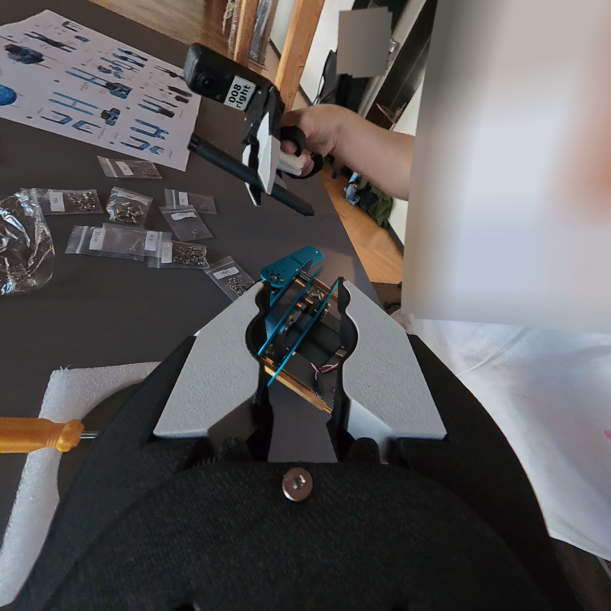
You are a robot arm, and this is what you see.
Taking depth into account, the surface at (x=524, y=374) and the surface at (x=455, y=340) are 70 millimetres apart.
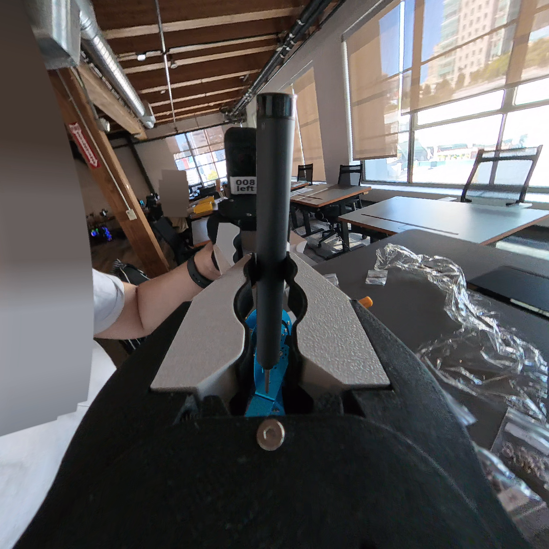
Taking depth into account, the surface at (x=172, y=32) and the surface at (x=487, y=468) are 5515 millimetres apart.
